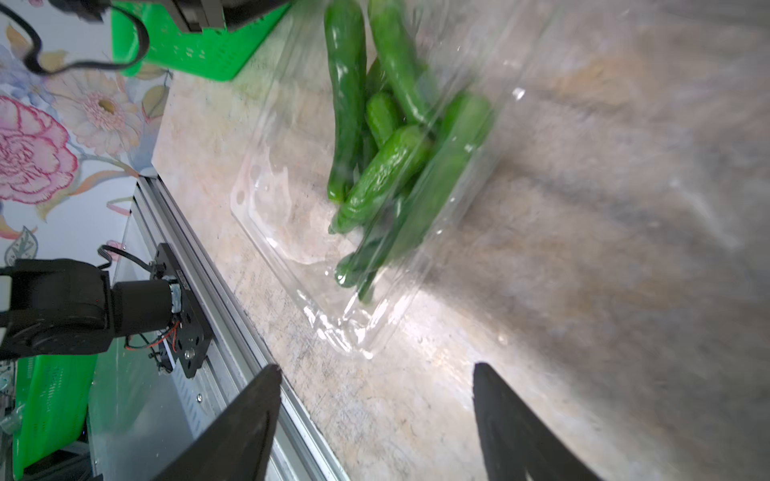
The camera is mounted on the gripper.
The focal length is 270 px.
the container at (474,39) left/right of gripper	right
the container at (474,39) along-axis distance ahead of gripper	0.129 meters
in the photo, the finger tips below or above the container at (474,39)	below
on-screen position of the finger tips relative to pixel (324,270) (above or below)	below
